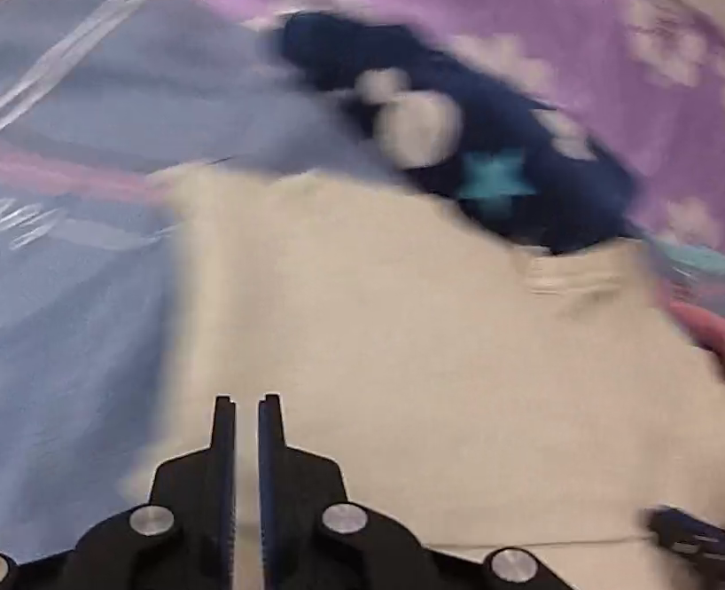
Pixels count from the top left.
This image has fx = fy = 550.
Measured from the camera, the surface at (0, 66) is 0.307 metres away.
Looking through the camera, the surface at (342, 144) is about 0.424 metres away.
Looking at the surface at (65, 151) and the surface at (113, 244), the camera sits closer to the surface at (113, 244).
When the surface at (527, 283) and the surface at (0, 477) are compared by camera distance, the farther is the surface at (527, 283).
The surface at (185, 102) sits 0.402 metres from the camera.
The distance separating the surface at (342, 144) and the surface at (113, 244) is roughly 0.235 metres.
